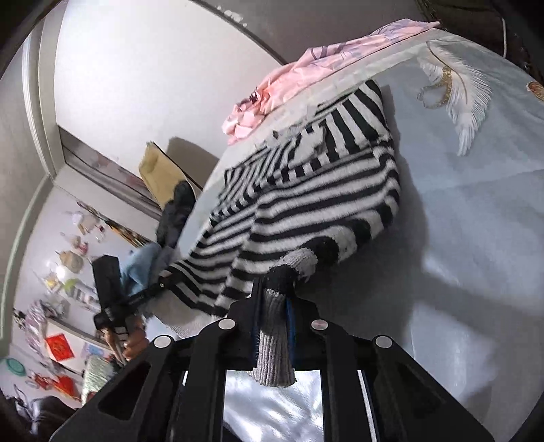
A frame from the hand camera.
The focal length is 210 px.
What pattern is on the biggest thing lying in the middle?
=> Black and white stripes
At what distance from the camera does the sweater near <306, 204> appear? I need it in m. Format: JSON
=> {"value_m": 0.251}
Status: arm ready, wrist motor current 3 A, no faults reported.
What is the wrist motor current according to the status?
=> The wrist motor current is 3 A.
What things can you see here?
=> There is a striped knit garment, a pink patterned cloth, a white feather and a black gripper, with blurry clutter in the background.
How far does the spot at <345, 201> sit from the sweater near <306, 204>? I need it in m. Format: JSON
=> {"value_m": 0.055}
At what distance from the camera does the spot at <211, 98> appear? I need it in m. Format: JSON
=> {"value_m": 0.942}
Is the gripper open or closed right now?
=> The gripper is closed, pinching some fabric.
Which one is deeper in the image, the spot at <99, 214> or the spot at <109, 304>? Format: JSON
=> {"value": "spot at <99, 214>"}
